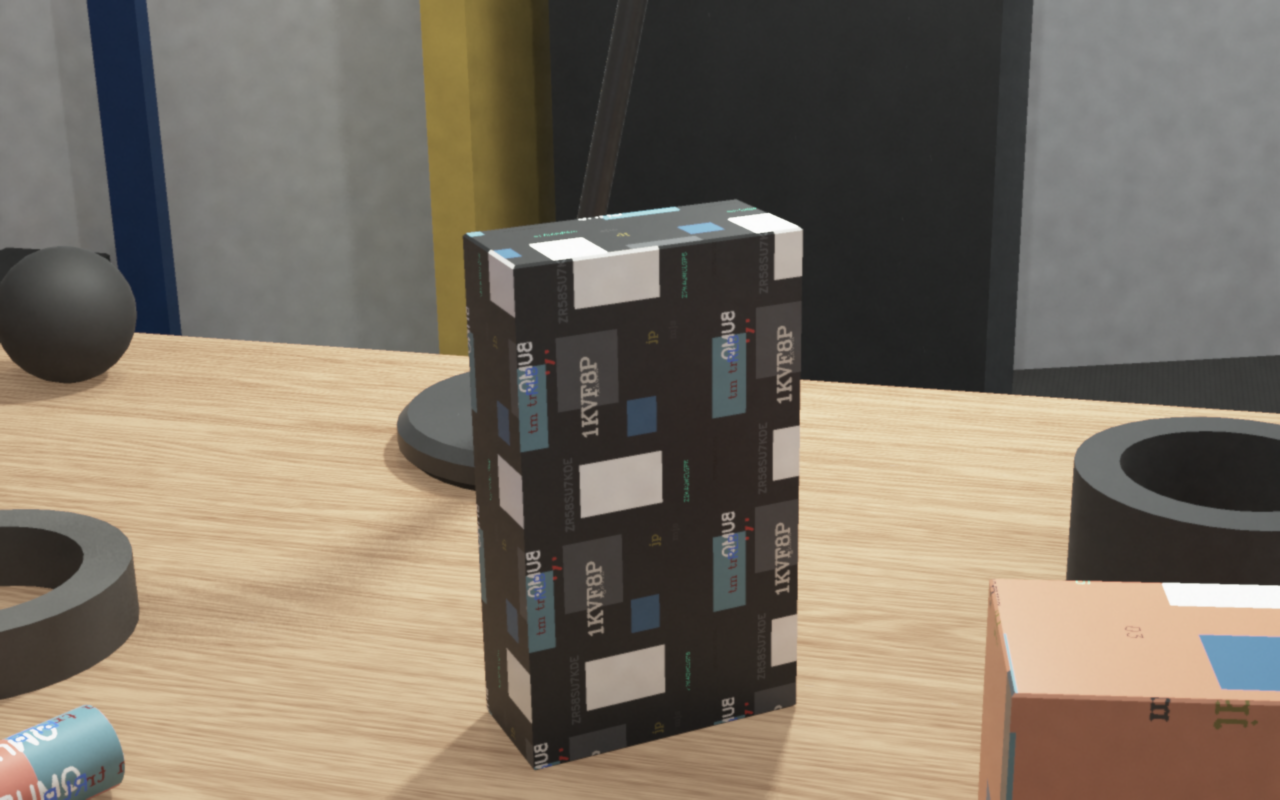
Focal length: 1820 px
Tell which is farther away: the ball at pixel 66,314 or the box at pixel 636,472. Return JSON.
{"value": "ball"}
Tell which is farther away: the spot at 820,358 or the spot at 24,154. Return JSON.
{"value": "spot at 24,154"}
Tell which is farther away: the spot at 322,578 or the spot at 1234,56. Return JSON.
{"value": "spot at 1234,56"}
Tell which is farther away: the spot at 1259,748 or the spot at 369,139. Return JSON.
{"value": "spot at 369,139"}
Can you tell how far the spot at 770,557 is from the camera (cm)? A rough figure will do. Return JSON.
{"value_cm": 56}
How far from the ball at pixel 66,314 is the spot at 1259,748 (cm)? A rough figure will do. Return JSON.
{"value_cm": 61}
